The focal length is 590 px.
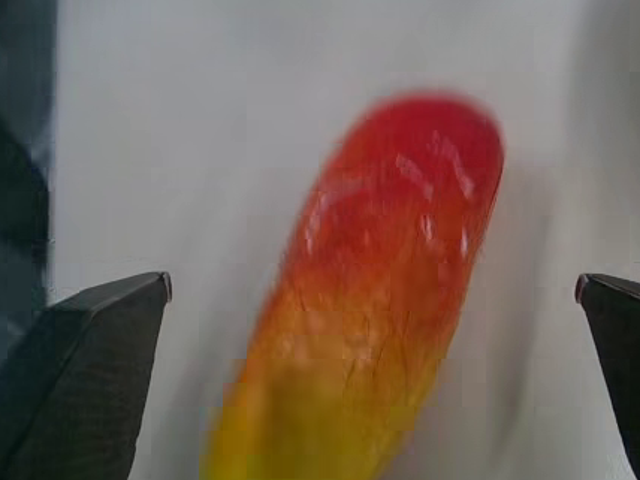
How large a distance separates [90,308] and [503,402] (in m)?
0.12

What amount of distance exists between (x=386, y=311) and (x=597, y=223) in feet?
0.29

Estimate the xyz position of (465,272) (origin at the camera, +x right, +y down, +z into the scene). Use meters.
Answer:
(0.035, 0.008, 0.143)

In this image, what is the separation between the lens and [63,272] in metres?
0.24

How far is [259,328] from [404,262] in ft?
0.12

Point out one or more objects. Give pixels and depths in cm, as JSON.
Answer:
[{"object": "mango", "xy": [365, 299], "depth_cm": 13.2}]

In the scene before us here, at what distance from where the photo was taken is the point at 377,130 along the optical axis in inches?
6.27

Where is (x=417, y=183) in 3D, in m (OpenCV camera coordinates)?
(0.024, -0.014, 0.146)

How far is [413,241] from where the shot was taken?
0.14 m

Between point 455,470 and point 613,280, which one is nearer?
point 613,280

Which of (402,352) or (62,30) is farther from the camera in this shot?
(62,30)

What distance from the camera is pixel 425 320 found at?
0.436 feet

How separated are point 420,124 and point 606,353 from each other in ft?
0.27

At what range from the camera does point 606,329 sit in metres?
0.09

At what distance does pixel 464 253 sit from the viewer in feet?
0.47

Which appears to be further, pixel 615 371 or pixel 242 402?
pixel 242 402

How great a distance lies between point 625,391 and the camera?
87mm

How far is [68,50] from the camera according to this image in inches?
12.19
